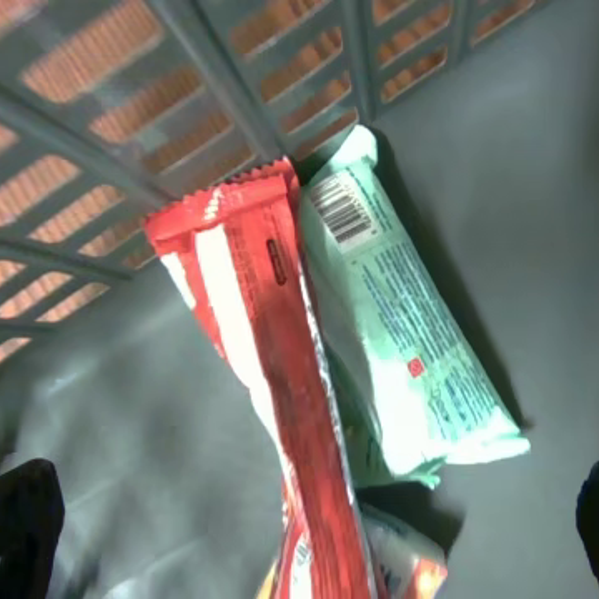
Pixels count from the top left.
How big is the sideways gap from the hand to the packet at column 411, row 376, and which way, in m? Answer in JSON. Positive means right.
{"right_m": 0.03}

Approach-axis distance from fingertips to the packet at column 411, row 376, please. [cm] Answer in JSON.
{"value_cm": 8}

